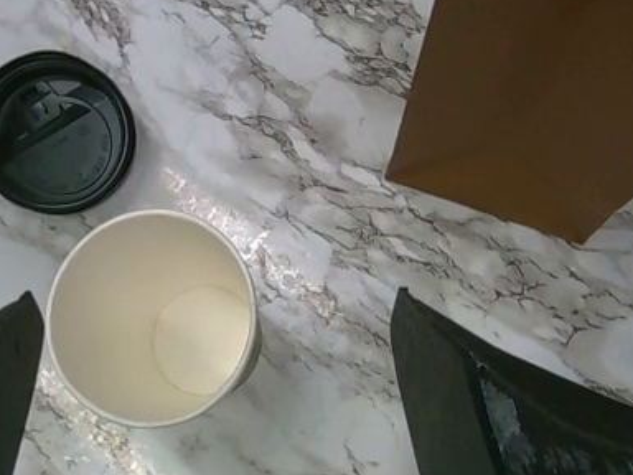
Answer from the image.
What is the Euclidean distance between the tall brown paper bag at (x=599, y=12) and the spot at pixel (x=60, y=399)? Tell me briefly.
About 0.321 m, straight-line.
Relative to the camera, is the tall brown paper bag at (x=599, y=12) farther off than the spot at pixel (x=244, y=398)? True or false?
false
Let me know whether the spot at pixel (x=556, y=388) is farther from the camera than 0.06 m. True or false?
true
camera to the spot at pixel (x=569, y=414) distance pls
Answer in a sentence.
It's about 0.084 m away.
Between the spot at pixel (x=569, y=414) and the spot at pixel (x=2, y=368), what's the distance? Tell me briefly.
Roughly 0.098 m.
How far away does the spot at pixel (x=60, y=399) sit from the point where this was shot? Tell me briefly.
Roughly 0.357 m.
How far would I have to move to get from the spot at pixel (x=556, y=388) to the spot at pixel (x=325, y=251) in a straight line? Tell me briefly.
Around 0.276 m, point to point.
